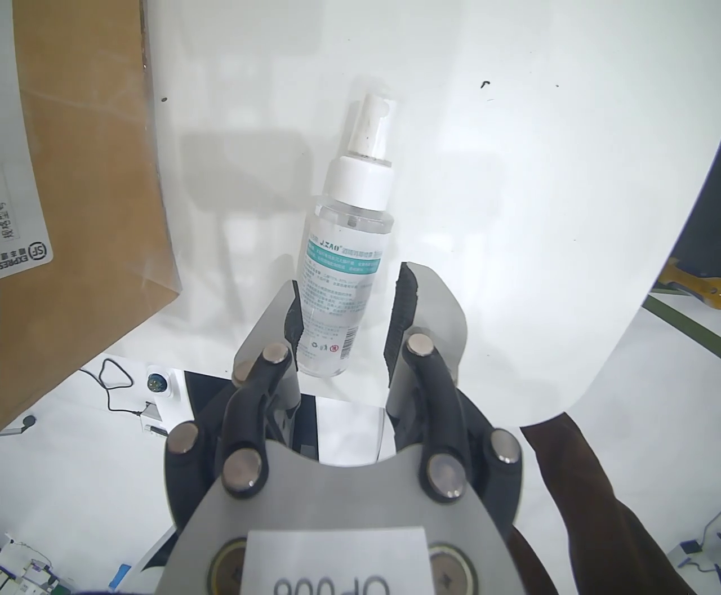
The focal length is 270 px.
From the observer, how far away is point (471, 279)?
15.5 cm

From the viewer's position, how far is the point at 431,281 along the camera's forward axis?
107 millimetres

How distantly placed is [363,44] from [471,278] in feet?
0.420

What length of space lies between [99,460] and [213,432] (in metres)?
2.097

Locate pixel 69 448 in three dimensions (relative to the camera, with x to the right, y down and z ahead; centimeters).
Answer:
(-159.3, 91.9, 139.6)

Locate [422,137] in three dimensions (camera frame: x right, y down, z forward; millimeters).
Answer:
(35, -72, 128)

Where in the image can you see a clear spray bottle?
(339,270)

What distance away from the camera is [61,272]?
104 millimetres

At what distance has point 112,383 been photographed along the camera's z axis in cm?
113.5

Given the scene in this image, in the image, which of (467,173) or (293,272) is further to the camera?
(293,272)

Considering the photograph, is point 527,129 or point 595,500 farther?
point 595,500

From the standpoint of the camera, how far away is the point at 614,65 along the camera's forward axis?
10.5 cm

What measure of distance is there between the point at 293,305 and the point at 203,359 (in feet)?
0.468

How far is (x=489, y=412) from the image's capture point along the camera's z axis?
19.7 cm

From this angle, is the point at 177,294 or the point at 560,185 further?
the point at 177,294

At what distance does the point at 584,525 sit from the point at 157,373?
91.2cm

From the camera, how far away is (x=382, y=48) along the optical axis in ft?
0.378

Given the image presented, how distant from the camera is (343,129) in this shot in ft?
0.430
